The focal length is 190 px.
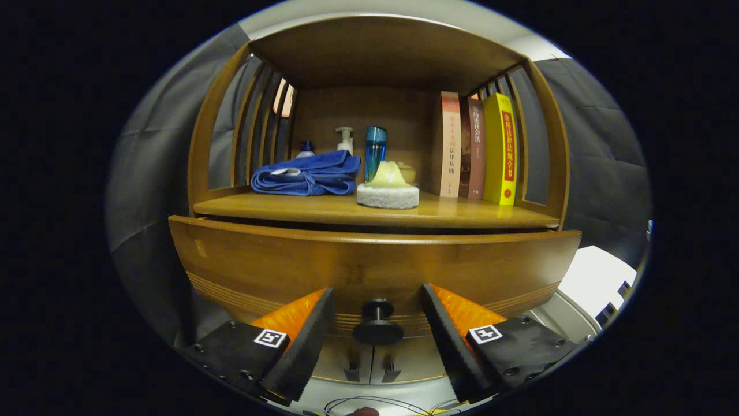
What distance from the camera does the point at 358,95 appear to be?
0.473 m

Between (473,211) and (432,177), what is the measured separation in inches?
10.86

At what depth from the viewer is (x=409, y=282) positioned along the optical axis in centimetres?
14.6

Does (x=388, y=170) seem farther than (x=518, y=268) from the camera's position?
Yes

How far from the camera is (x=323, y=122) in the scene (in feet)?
1.620

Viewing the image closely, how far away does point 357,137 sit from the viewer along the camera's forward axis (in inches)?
19.99

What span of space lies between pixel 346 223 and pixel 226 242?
12.3 cm

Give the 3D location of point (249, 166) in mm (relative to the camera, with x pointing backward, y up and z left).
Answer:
(-320, 118, 262)

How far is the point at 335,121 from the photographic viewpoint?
49.5cm

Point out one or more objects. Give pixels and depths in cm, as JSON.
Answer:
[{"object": "wooden countertop", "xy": [324, 208], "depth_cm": 19.6}]

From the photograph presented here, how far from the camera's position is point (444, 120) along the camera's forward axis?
0.338 meters

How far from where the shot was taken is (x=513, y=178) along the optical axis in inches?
11.72

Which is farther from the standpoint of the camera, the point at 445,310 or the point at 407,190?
the point at 407,190

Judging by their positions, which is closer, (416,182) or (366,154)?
(366,154)

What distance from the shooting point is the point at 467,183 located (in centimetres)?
37.7

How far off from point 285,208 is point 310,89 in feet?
1.815

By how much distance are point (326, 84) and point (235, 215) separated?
1.785 feet

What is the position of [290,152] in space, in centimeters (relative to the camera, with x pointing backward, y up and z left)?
(-50.8, 22.1, 25.8)
